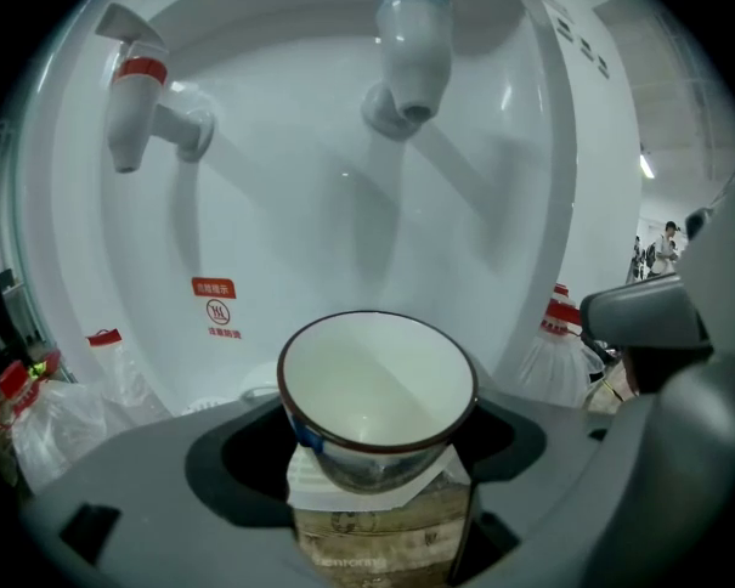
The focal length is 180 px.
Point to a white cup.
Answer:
(377, 395)

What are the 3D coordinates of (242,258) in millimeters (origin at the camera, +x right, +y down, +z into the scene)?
(-67, -20, 88)

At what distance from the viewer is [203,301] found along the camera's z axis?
95mm

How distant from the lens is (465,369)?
0.085 metres

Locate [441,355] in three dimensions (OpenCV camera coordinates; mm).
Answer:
(41, 34, 95)

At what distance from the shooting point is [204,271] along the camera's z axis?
0.088 metres

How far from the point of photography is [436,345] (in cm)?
9.8

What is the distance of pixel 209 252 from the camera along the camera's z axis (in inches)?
3.34

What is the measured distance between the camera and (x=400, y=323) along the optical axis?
10.7 cm

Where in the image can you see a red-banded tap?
(136, 103)

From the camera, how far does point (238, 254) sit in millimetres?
87

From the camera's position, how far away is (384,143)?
7.2cm
